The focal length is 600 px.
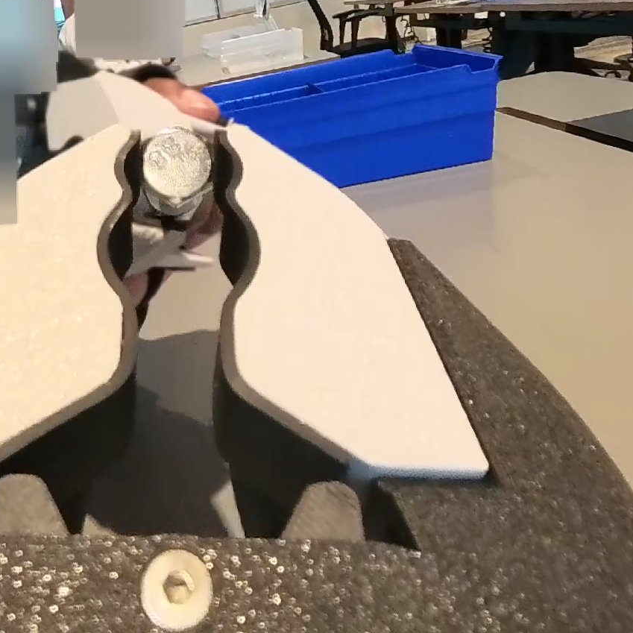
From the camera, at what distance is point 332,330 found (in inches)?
3.20

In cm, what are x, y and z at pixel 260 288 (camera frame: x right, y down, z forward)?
(-0.8, -0.4, 8.4)

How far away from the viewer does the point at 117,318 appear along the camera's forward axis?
76mm

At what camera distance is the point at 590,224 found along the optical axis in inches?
19.14

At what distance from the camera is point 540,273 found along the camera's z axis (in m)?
0.432

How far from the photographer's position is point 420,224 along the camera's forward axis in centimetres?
51.9

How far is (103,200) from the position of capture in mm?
92

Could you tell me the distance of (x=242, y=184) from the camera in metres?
0.101

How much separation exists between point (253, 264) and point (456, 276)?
363mm

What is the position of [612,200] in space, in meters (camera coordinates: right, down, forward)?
(0.218, -0.097, 0.518)

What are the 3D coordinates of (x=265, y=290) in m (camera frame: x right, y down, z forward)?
(-0.007, -0.004, 0.084)

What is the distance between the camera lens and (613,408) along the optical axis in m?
0.321

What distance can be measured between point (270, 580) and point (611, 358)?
32.7 cm

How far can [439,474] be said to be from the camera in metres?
0.071
